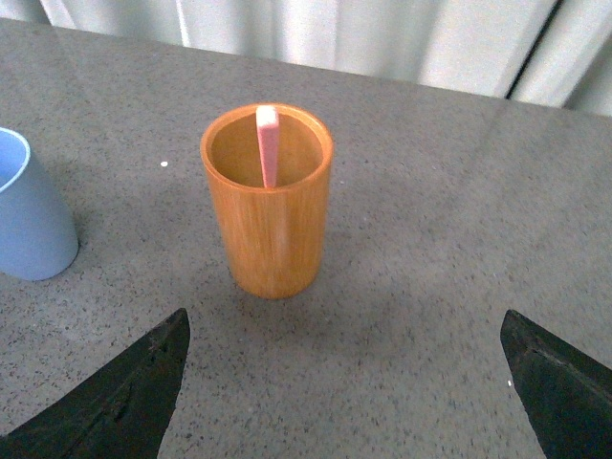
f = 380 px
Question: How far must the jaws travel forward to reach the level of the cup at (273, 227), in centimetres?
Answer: About 12.4 cm.

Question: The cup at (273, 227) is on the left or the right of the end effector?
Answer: Left.

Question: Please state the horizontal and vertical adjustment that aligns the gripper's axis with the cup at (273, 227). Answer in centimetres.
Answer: Left by 2.9 cm; down by 4.1 cm.

